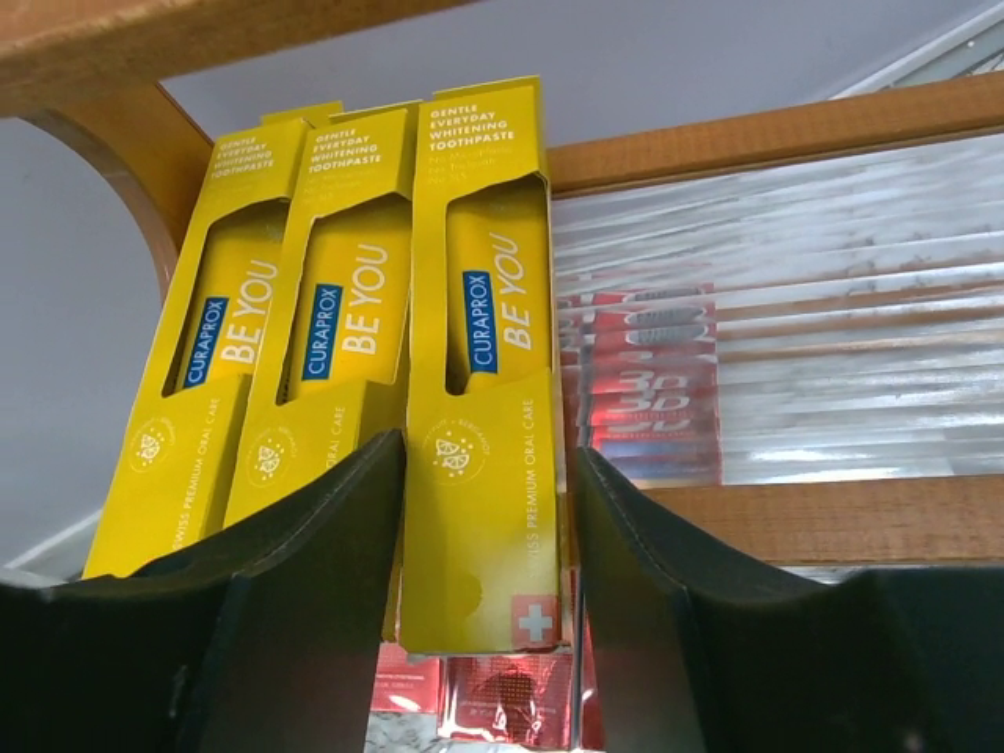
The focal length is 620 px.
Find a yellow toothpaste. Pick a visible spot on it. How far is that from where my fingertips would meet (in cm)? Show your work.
Where the fingertips would meet: at (479, 461), depth ≈ 14.9 cm
Yellow toothpaste: at (496, 226), depth ≈ 17.6 cm
Ahead = object depth - fingertip depth = 17.6 - 14.9 = 2.7 cm
Right of the fingertips ≈ 0.4 cm
Down from the fingertips ≈ -6.4 cm
Distance = √(ahead² + right² + down²) = √(2.7² + 0.4² + (-6.4)²) = 7.0 cm
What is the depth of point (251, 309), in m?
0.19
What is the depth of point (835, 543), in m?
0.15
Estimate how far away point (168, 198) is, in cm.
19.9
